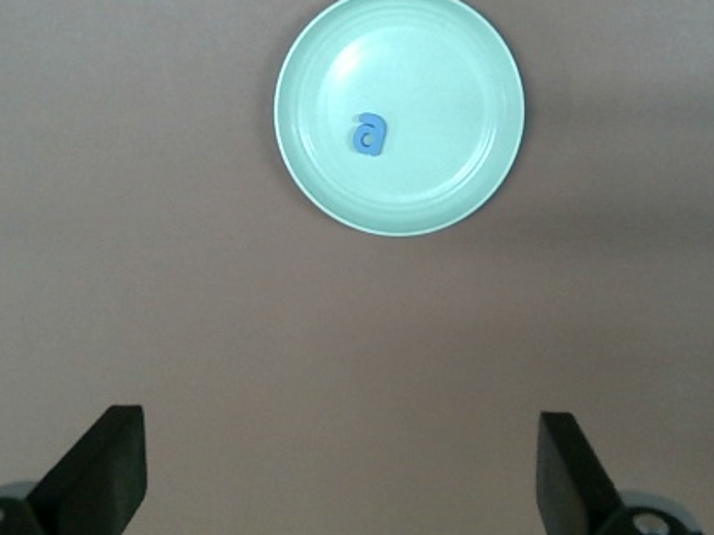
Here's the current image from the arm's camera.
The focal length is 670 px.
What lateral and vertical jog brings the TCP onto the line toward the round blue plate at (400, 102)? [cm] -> 2.3 cm to the right; 10.1 cm up
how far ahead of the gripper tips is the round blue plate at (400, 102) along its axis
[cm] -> 40.0 cm
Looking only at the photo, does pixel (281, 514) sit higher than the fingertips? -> no
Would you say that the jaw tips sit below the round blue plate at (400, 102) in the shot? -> yes
